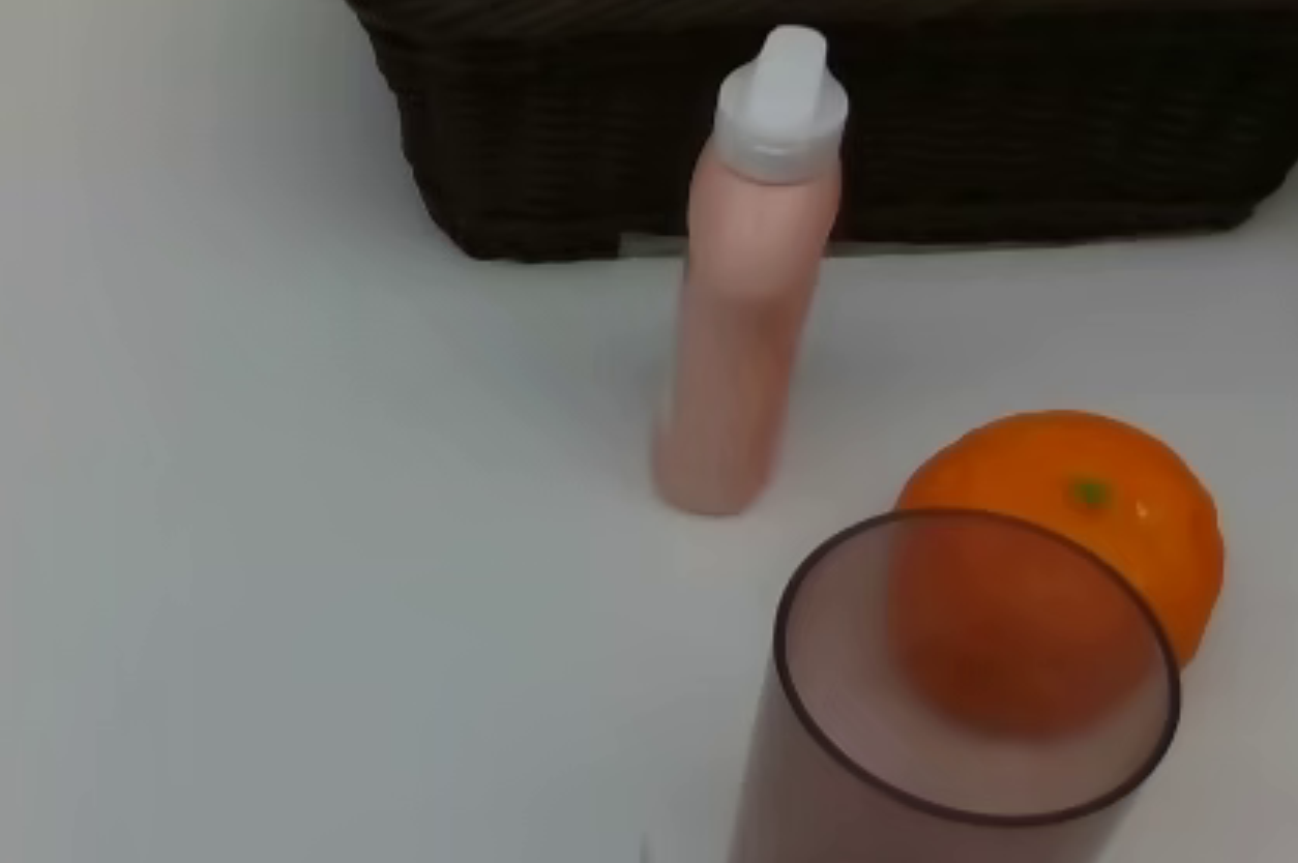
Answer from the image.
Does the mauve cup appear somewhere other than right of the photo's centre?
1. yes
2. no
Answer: 2
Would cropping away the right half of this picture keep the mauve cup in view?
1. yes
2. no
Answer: 2
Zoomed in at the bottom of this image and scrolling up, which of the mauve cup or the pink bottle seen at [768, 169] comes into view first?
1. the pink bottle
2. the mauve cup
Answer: 2
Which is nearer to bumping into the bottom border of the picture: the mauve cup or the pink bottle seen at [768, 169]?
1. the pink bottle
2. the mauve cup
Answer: 2
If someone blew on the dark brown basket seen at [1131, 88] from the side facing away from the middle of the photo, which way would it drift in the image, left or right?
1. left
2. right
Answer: 1
